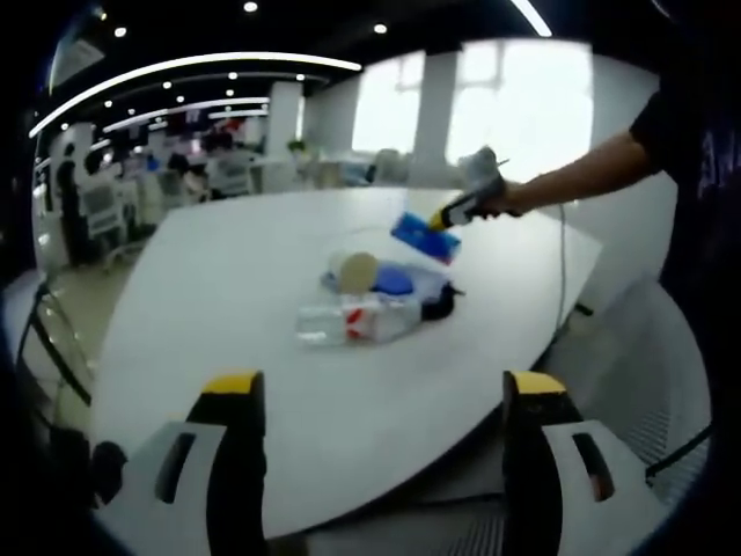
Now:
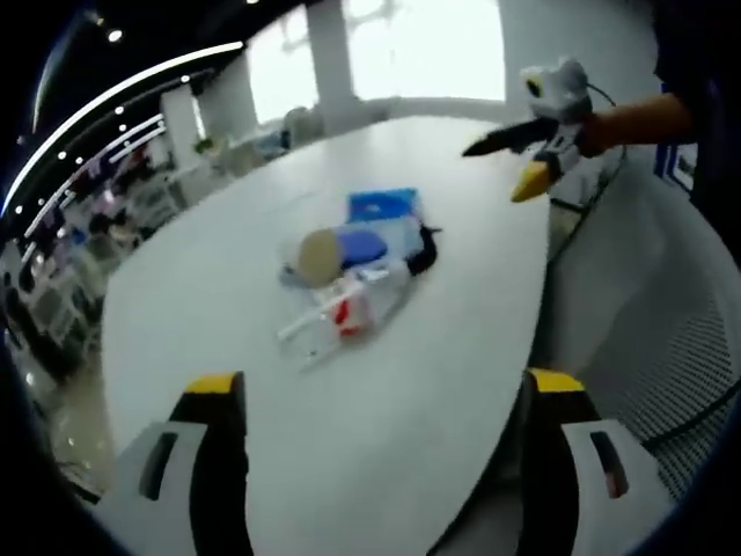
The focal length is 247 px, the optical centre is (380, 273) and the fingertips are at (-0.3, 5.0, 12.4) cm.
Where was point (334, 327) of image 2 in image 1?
[345, 324]
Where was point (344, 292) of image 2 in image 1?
[363, 302]
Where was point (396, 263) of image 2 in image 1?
[413, 301]
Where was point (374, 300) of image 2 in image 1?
[385, 320]
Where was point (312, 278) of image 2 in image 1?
[343, 286]
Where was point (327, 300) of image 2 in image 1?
[347, 303]
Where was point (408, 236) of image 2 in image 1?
[432, 287]
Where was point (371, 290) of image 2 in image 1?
[385, 311]
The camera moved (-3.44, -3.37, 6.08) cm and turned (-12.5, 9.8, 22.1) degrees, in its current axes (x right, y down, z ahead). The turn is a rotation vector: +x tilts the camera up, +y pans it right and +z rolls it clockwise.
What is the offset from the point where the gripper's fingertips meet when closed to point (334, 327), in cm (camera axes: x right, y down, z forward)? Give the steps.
Same point in image 1: (345, 324)
Lens distortion: small
With the camera's turn undone = (345, 324) rotated by (12.5, -9.8, -22.1) degrees = (315, 289)
Shift in y = 289 - 327 = -38 px
Pixels from centre = 289 - 273 = 16 px
Depth = (focal length * move down - pixels from centre * move ahead) / shift = (247 * (-3.37) - 16 * 6.08) / (-38) = (-832.39 - 97.28) / (-38) = -929.67 / (-38) = 24.5 cm
Right of the camera ≈ -4.7 cm
Down from the camera ≈ 5.5 cm
Offset = (right, down, depth) - fingertips = (-4.7, 5.5, 24.5) - (-0.3, 5.0, 12.4) = (-4.4, 0.5, 12.1) cm
Between the fingers? no
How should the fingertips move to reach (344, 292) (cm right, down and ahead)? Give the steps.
Same point in image 1: (363, 302)
Lens distortion: small
With the camera's turn undone = (363, 302) rotated by (12.5, -9.8, -22.1) degrees = (323, 262)
Shift in y = 262 - 292 = -30 px
Pixels from centre = 262 - 273 = -11 px
Depth = (focal length * move down - pixels from centre * move ahead) / shift = (247 * (-3.37) - (-11) * 6.08) / (-30) = (-832.39 - (-66.88)) / (-30) = -765.51 / (-30) = 25.5 cm
Right of the camera = (x - centre x) * depth / focal length = (344 - 380) * 25.5 / 247 = -3.7 cm
Down from the camera = (y - centre y) * depth / focal length = (292 - 273) * 25.5 / 247 = 2.0 cm
Offset = (right, down, depth) - fingertips = (-3.7, 2.0, 25.5) - (-0.3, 5.0, 12.4) = (-3.4, -3.0, 13.1) cm
Between the fingers? no
